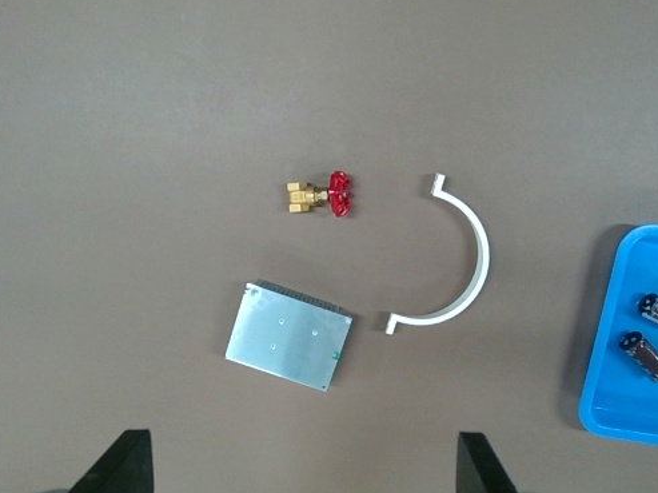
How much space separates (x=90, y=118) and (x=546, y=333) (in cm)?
61.4

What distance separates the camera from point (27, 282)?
659 millimetres

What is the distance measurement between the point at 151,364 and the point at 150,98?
0.33m

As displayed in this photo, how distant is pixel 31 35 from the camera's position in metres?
0.62

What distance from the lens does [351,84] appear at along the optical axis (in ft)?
1.98

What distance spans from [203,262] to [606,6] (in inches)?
21.70

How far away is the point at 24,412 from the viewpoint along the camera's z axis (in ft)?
2.24

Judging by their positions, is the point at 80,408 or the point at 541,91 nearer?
the point at 541,91

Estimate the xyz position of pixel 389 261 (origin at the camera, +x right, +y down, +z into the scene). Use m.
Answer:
(0.073, 0.018, 0.630)

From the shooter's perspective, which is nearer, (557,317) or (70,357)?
(557,317)

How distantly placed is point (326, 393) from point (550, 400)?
0.935 ft

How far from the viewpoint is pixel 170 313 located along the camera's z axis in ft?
2.15

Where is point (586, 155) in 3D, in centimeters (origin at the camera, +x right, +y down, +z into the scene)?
(30.1, -10.6, 60.0)

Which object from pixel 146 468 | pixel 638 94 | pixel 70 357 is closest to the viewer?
pixel 146 468

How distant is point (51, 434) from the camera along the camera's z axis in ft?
2.25

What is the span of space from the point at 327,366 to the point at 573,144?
388mm

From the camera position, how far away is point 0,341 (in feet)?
2.20

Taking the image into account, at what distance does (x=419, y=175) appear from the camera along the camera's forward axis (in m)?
0.61

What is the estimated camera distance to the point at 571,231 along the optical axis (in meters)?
0.61

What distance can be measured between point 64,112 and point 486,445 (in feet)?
2.11

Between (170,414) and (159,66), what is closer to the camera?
(159,66)

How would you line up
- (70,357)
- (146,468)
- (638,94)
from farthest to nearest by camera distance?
1. (70,357)
2. (638,94)
3. (146,468)

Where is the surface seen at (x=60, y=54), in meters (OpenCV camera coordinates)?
(-0.316, -0.226, 0.618)
